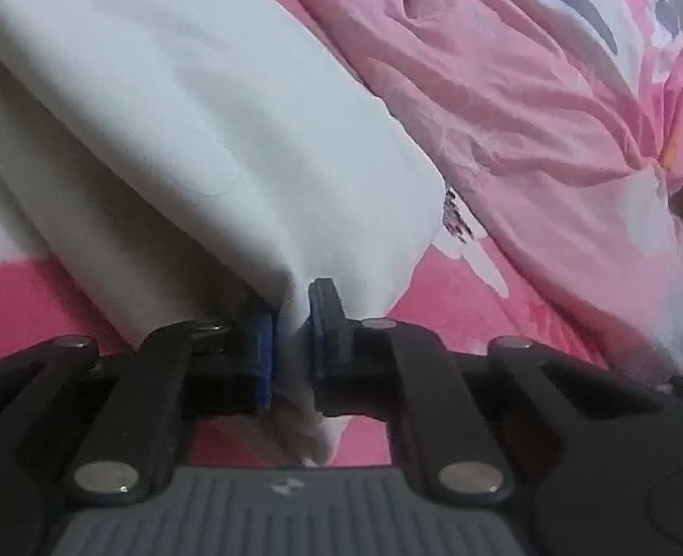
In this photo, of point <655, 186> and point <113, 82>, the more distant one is point <655, 186>.
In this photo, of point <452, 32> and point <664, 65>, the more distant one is point <664, 65>.
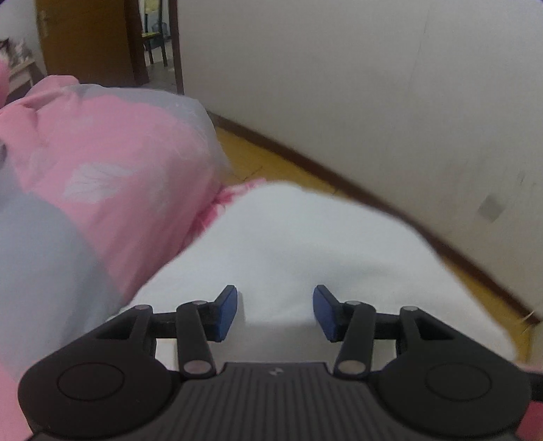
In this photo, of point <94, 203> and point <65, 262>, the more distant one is point <94, 203>.
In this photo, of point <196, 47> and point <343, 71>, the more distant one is point <196, 47>.
